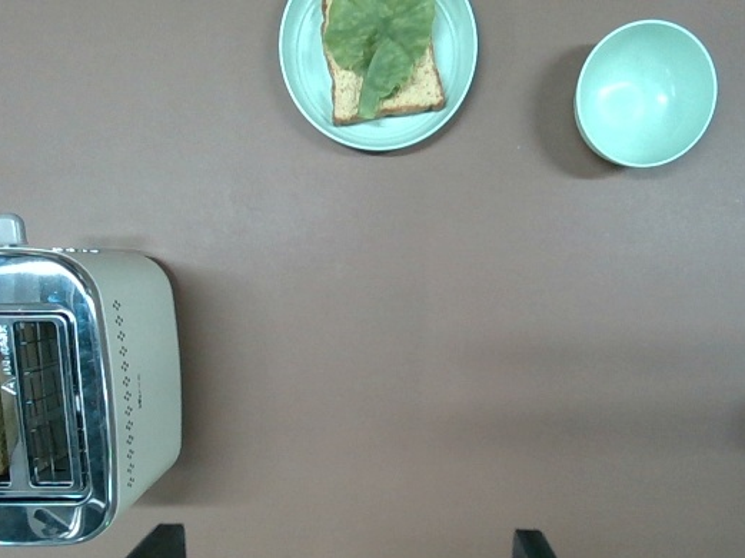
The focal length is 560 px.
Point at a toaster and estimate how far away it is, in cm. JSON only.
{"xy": [76, 321], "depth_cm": 43.7}
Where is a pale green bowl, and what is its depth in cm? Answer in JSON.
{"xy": [645, 99], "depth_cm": 56.6}
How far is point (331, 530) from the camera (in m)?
0.65
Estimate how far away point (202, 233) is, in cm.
60.1
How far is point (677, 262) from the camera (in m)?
0.60
